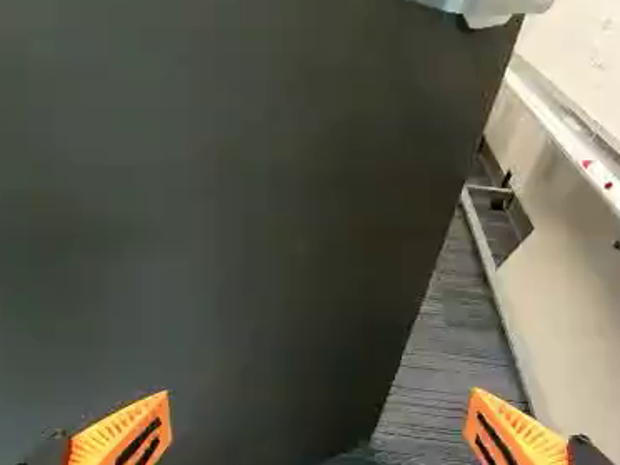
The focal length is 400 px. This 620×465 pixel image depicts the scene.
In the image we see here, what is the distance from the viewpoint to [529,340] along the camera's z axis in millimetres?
1289

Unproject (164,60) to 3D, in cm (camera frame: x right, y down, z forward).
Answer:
(-12.3, -14.0, 36.7)

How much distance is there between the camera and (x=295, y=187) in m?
0.490

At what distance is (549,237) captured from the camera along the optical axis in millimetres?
1422

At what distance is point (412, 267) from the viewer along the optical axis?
26.93 inches

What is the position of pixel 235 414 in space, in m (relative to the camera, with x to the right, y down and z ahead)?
(-0.136, 0.329, 0.674)

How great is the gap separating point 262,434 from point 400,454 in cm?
46.4

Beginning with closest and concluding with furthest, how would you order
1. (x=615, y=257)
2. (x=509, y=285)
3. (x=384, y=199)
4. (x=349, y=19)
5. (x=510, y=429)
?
(x=510, y=429) → (x=349, y=19) → (x=384, y=199) → (x=615, y=257) → (x=509, y=285)

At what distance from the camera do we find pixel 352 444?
99.3cm

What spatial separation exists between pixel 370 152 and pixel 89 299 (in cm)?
37.2

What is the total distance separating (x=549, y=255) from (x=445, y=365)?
0.530m

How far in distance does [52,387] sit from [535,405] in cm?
121.1

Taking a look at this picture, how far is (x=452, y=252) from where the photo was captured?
180.9cm

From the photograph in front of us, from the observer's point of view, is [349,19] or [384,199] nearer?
[349,19]

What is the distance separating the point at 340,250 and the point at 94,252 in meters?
0.315

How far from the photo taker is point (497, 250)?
1825 mm

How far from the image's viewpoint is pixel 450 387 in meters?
1.190

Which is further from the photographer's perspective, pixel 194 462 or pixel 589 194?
pixel 589 194

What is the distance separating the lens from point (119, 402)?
0.533 m

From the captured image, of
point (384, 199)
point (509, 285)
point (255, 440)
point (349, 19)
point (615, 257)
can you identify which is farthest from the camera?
point (509, 285)

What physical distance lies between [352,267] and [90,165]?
0.370m

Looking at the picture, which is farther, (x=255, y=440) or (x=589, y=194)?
(x=589, y=194)

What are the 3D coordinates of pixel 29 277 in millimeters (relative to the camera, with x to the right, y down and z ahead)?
(-284, 46, 397)
